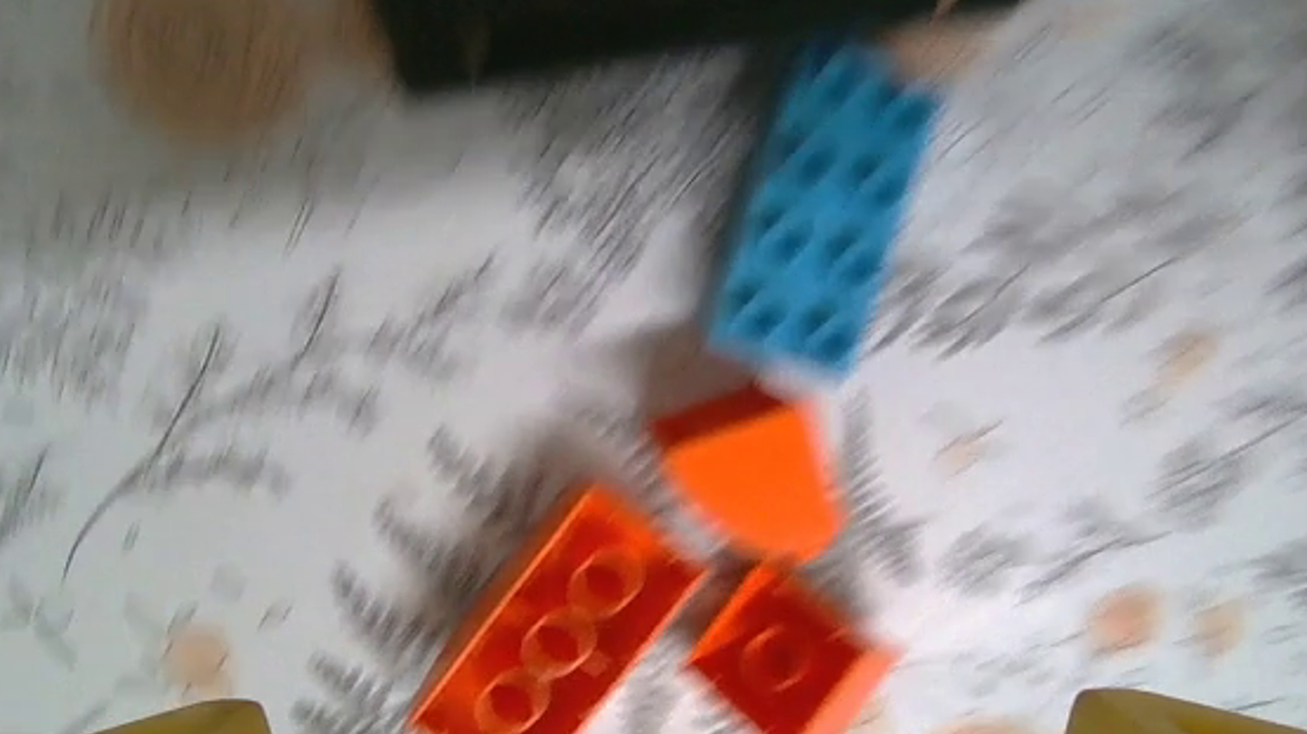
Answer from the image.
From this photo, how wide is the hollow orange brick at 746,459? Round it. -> 3 centimeters
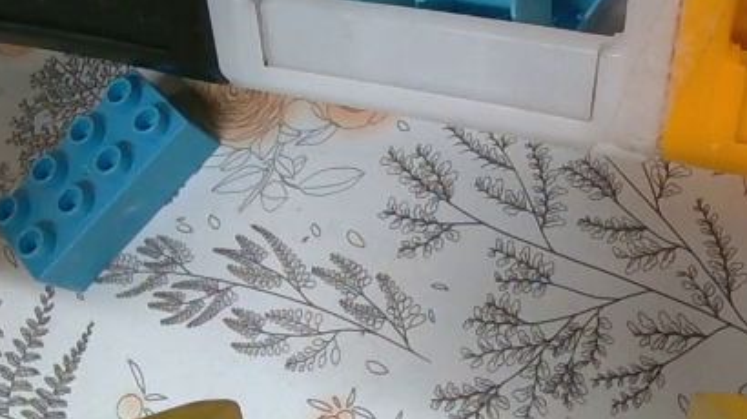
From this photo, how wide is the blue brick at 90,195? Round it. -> 4 centimeters
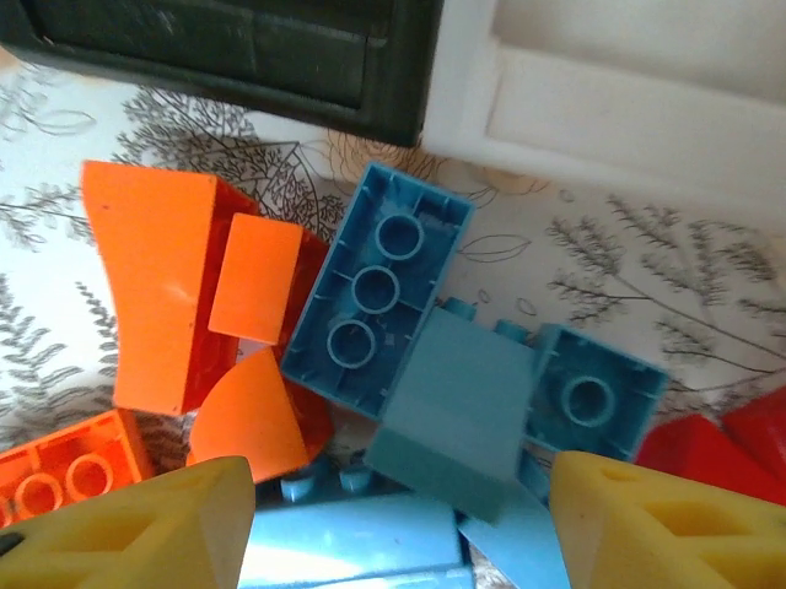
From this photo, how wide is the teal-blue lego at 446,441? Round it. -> 3 centimeters
